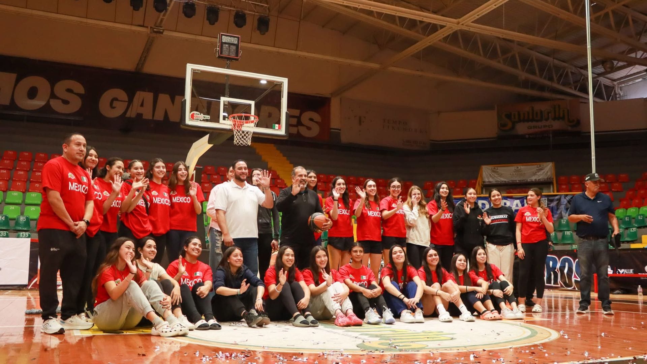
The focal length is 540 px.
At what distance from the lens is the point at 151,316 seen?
4.50 metres

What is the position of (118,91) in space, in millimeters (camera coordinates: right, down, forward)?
(-6081, -2669, 15867)

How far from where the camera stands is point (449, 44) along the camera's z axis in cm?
1656

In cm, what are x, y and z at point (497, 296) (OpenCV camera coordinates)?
(206, 135, 632)

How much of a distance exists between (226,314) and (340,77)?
14.4m

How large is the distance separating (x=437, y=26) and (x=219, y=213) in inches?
488

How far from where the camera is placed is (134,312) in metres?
4.82

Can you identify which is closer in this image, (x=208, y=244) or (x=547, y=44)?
(x=208, y=244)

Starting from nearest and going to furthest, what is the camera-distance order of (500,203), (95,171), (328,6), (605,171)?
(95,171) < (500,203) < (328,6) < (605,171)

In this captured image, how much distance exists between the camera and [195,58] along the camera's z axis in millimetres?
16859

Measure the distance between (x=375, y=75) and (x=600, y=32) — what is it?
7461 mm

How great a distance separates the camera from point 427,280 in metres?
6.30

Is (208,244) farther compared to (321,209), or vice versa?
(208,244)

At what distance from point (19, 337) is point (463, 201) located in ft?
18.2

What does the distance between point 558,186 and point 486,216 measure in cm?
1153

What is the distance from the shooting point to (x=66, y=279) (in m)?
4.67

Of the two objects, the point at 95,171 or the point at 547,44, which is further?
the point at 547,44

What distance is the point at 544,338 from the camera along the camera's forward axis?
4.57 m

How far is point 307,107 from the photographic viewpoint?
714 inches

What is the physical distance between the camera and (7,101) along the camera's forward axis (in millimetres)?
14672

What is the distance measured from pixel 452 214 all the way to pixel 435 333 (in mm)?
2686

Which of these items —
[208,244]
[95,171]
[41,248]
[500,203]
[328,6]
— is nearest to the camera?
[41,248]

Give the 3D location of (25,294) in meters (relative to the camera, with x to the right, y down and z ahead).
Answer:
(-4.80, 1.82, 8.63)
